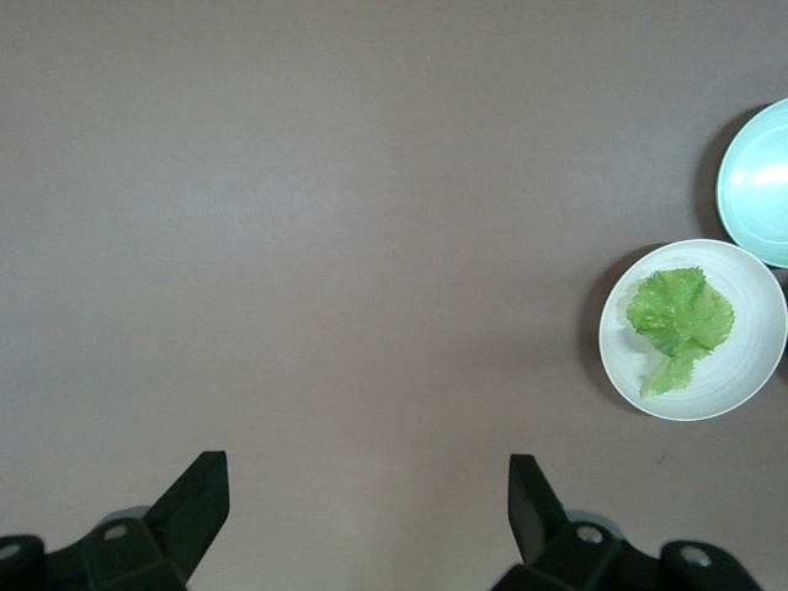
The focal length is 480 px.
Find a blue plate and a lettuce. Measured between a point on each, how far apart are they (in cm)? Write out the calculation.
Blue plate: at (754, 171), depth ≈ 56.4 cm
Lettuce: at (677, 310), depth ≈ 57.9 cm
Gap across the image ≈ 18.6 cm
Depth gap = 57.9 - 56.4 = 1.5 cm
Distance = √(gap across the image² + depth gap²) = √(18.6² + 1.5²) = 18.7 cm
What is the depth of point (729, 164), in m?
0.557
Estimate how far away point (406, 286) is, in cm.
60.6
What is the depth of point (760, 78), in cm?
55.7
